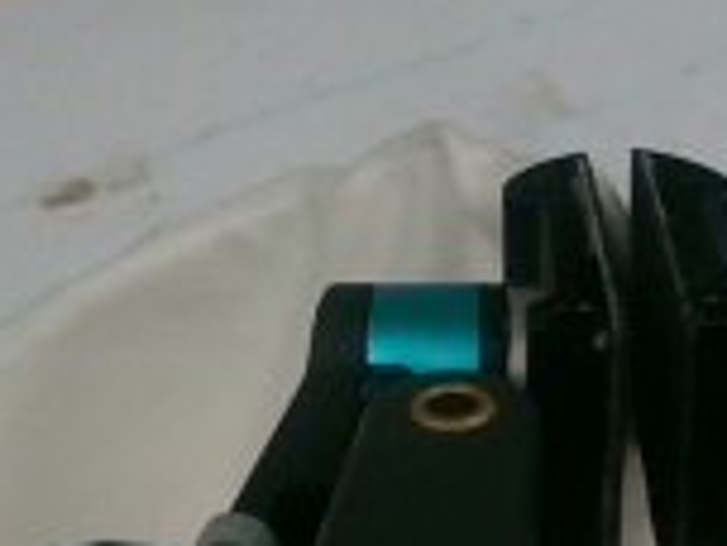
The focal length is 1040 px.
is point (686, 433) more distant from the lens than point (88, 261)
No.
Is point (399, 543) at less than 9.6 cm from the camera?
Yes.
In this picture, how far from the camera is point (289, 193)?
30.1 cm.
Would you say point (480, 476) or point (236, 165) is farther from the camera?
Point (236, 165).
